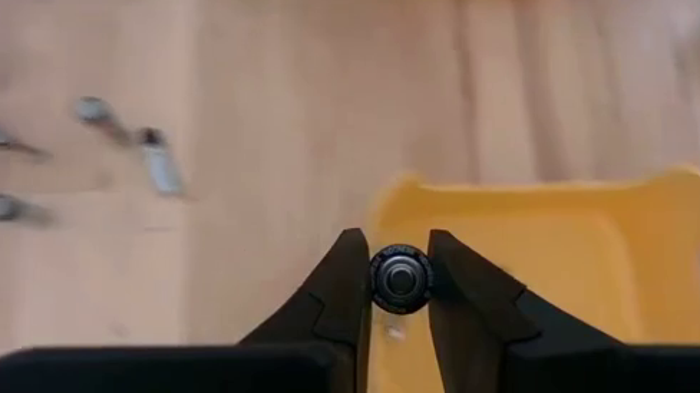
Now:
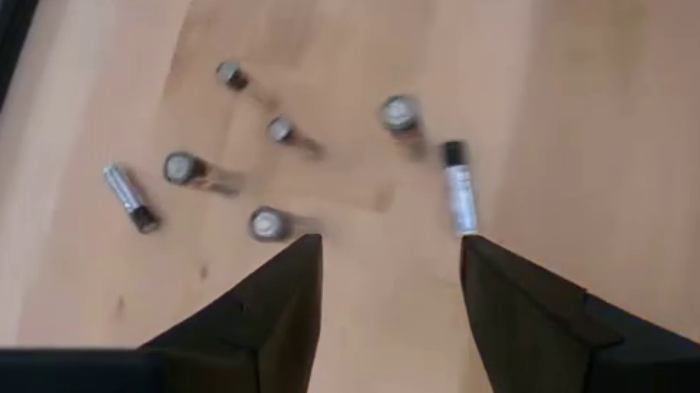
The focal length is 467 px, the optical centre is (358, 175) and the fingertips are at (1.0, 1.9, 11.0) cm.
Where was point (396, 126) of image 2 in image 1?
[87, 117]
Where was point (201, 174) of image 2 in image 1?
out of view
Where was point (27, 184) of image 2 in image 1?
out of view
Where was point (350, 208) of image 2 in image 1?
[73, 193]
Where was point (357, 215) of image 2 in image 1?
[80, 197]
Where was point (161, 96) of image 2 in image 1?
out of view
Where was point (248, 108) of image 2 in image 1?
out of view
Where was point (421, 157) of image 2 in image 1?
[124, 144]
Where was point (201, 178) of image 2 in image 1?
out of view
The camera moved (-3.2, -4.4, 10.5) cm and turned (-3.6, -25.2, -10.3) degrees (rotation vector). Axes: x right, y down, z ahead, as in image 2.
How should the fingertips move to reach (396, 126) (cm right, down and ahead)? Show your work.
In image 1: (87, 117)
Lens distortion: too large to triangulate
Depth by eye ≈ 17.4 cm
Right of the camera = (x - centre x) · depth / focal length = (396 - 358) · 17.4 / 467 = 1.4 cm
Down from the camera = (y - centre y) · depth / focal length = (126 - 175) · 17.4 / 467 = -1.8 cm
Offset = (right, down, depth) - fingertips = (1.4, -1.8, 17.4) - (1.0, 1.9, 11.0) = (0.4, -3.7, 6.4) cm
Between the fingers? no
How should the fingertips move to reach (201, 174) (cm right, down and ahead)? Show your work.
In image 1: out of view, so can't triangulate
Depth by eye ≈ 20.0 cm
Right of the camera = (x - centre x) · depth / focal length = (201 - 358) · 20.0 / 467 = -6.7 cm
Down from the camera = (y - centre y) · depth / focal length = (174 - 175) · 20.0 / 467 = 0.0 cm
Offset = (right, down, depth) - fingertips = (-6.7, 0.0, 20.0) - (1.0, 1.9, 11.0) = (-7.7, -1.9, 9.0) cm
Between the fingers? no
